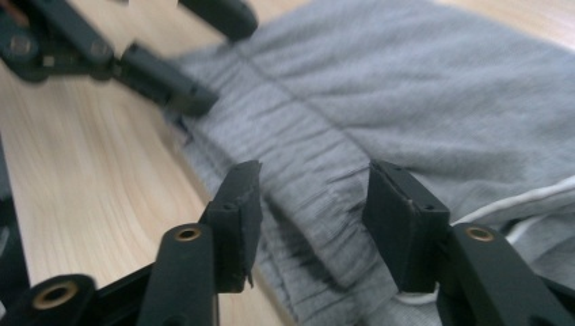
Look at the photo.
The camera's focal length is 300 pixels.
[INFO] true distance the waistband at (299, 156) to point (421, 76): 8.5 centimetres
[INFO] the waistband at (299, 156) camera range: 13.2 centimetres
[INFO] nearest to cam (point (109, 75)|the white drawstring at (516, 197)): The white drawstring at (516, 197)
[INFO] camera proximity point (399, 133) vs point (513, 34): Point (399, 133)
[INFO] point (513, 34) to the white drawstring at (516, 197) dist: 12.6 centimetres
[INFO] point (214, 186)-point (438, 196) closer to camera: Point (438, 196)
[INFO] point (414, 35) → point (109, 75) length: 16.7 centimetres
[INFO] depth at point (414, 35): 17.9 centimetres
